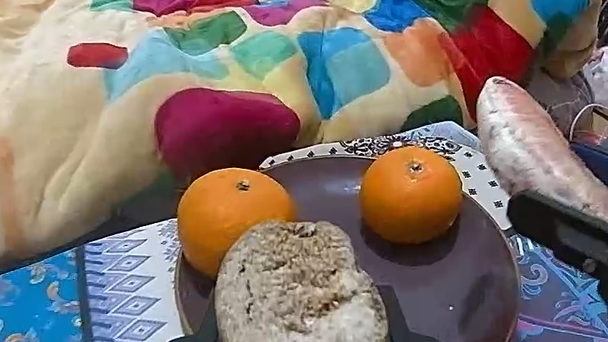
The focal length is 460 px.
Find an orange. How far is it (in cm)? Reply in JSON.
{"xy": [227, 202], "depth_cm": 23.2}
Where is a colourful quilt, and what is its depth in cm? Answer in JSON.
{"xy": [4, 118], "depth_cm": 42.9}
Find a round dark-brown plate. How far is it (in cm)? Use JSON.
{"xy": [453, 286], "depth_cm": 25.4}
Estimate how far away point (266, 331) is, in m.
0.091
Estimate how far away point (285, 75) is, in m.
0.533
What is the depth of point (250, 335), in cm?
9.0
